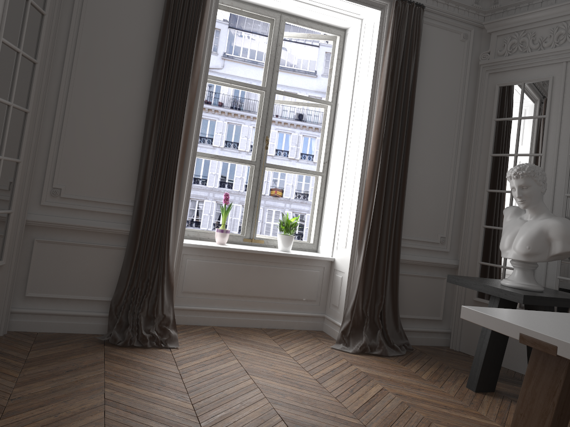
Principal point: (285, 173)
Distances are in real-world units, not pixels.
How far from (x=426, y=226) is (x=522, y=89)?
1.51 metres

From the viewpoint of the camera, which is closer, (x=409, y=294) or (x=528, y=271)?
(x=528, y=271)

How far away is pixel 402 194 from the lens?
4.40m

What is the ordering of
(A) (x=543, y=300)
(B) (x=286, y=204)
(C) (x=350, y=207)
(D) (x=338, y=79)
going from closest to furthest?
(A) (x=543, y=300) < (C) (x=350, y=207) < (D) (x=338, y=79) < (B) (x=286, y=204)

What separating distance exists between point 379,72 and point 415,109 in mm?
512

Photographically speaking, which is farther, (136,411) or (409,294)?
(409,294)

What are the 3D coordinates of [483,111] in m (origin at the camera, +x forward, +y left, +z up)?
(4.69, -1.89, 0.59)

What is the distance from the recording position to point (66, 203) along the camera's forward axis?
357 cm

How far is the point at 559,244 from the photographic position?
338 centimetres

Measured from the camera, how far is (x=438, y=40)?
4.73 m

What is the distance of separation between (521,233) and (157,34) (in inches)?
122

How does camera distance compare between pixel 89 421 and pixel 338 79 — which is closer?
pixel 89 421

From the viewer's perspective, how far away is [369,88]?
4501 mm

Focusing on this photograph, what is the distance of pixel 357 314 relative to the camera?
13.8ft

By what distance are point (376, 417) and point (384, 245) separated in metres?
1.73

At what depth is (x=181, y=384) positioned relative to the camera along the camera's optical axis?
287 centimetres

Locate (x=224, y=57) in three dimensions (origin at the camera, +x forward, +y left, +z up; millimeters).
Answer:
(7644, 938, 1805)

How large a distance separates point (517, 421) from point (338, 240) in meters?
2.63

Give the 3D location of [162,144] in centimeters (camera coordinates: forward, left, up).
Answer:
(373, 93, 22)

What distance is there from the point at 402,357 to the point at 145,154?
2.65 metres

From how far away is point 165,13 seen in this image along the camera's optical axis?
12.3ft

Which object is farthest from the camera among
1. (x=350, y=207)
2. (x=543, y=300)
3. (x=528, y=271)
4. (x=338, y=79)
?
(x=338, y=79)

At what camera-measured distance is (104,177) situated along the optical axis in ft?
12.0
